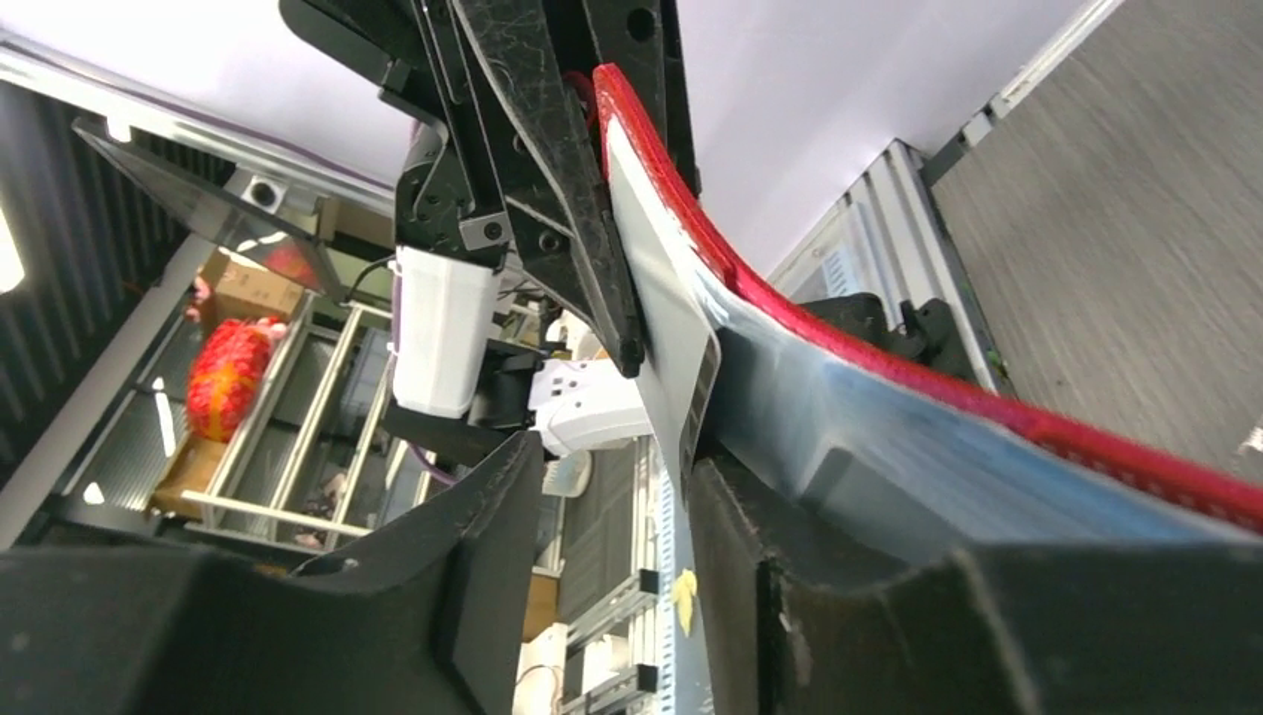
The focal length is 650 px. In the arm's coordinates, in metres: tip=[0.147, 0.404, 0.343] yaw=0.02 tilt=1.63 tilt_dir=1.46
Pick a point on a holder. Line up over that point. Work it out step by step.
Holder: at (924, 391)
Spot straight below the gripper: right of the picture
Gap right in the picture ≈ 0.068 m (as if seen from straight overhead; perspective puts the point's pixel left of the landing spot)
Gap up in the picture ≈ -0.039 m
Picture right, in the arm's axes = (cos(yaw), sin(yaw)) = (cos(0.02), sin(0.02)) = (1.000, 0.020)
Picture up, in the arm's axes = (-sin(yaw), cos(yaw)) = (-0.020, 1.000)
Move = gap right * picture right + gap up * picture up = 0.068 * (1.000, 0.020) + (-0.039) * (-0.020, 1.000) = (0.069, -0.038) m
New position = tip + move = (0.147, 0.404) + (0.069, -0.038) = (0.216, 0.366) m
Length of the move = sqrt(0.069^2 + (-0.038)^2) = 0.079 m
Lined up before moving (within 0.02 m)? 0.079 >= 0.02, so no
